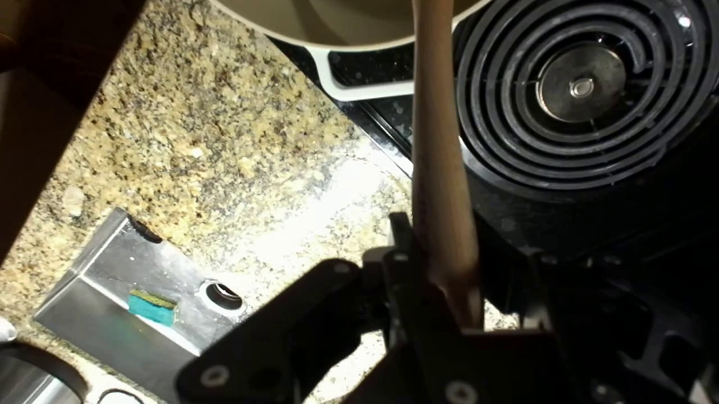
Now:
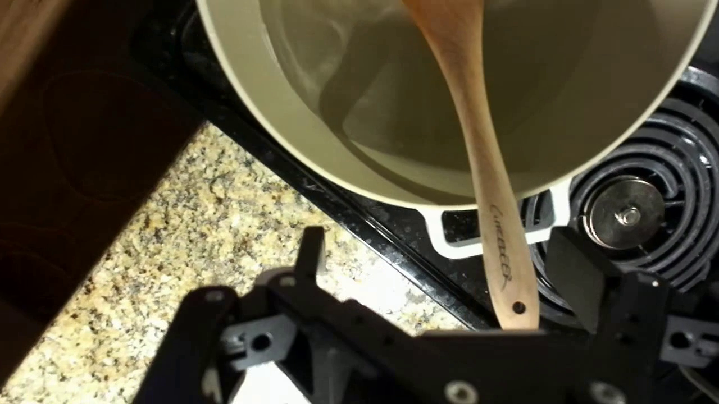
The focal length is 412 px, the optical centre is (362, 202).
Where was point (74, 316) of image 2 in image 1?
[94, 122]
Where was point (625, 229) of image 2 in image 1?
[575, 101]
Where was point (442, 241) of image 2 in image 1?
[330, 82]
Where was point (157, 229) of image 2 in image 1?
[148, 50]
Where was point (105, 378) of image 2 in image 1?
[125, 177]
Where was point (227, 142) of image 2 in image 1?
out of view
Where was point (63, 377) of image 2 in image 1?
[94, 171]
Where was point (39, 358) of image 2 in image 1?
[74, 153]
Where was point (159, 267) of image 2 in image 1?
[154, 87]
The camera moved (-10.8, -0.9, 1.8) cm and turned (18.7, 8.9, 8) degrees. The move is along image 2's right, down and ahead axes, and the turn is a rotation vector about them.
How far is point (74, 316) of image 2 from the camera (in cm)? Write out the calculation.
Same point in image 1: (94, 122)
Lens distortion: small
Corrected for the turn = (94, 122) rotated by (-18.7, -8.9, -8) degrees = (-10, 304)
Parallax in x = -10 - 74 = -84 px
Pixels from centre = -10 - 362 = -372 px
Depth = (focal length * move right - pixels from centre * move ahead) / parallax = (412 * (-10.8) - (-372) * 1.8) / (-84) = (-4449.6 - (-669.6)) / (-84) = -3780 / (-84) = 45.0 cm
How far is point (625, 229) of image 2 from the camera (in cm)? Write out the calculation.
Same point in image 1: (575, 101)
Lens distortion: small
Corrected for the turn = (575, 101) rotated by (-18.7, -8.9, -8) degrees = (488, 218)
Parallax in x = 488 - 625 = -137 px
Pixels from centre = 488 - 362 = 126 px
Depth = (focal length * move right - pixels from centre * move ahead) / parallax = (412 * (-10.8) - 126 * 1.8) / (-137) = (-4449.6 - 226.8) / (-137) = -4676.4 / (-137) = 34.1 cm
